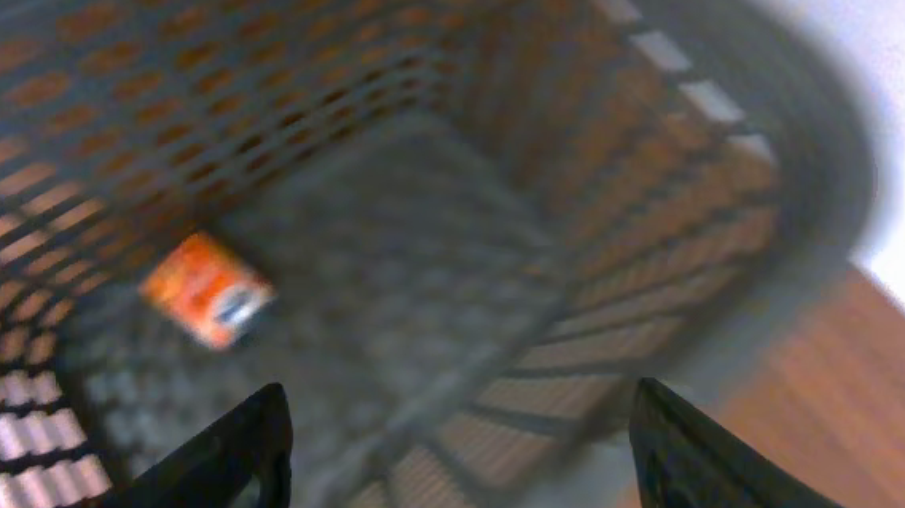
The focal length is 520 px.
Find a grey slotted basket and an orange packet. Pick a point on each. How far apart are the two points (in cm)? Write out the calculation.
Grey slotted basket: at (521, 153), depth ≈ 41.3 cm
Orange packet: at (203, 287), depth ≈ 36.7 cm
Difference in the image plane ≈ 25.3 cm
Depth difference = 41.3 - 36.7 = 4.6 cm
Total distance = sqrt(difference in the image plane^2 + depth difference^2) = sqrt(25.3^2 + 4.6^2) = 25.7 cm
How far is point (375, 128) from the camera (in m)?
0.456
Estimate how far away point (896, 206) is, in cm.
45.0
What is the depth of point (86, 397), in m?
0.358
